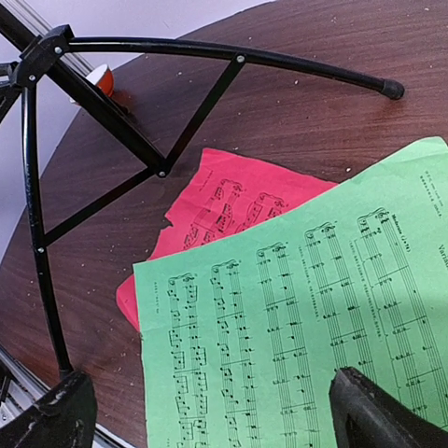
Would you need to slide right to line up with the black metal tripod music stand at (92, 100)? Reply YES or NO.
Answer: NO.
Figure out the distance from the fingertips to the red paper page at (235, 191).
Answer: About 22.5 cm.
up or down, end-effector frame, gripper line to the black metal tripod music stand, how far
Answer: Up: 8.5 cm.
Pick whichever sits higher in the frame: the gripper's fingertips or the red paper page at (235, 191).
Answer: The red paper page at (235, 191).
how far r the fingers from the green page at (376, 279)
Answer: About 15.3 cm.
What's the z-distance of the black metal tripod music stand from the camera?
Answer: About 26.2 cm.
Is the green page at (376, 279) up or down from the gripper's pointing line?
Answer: Down.
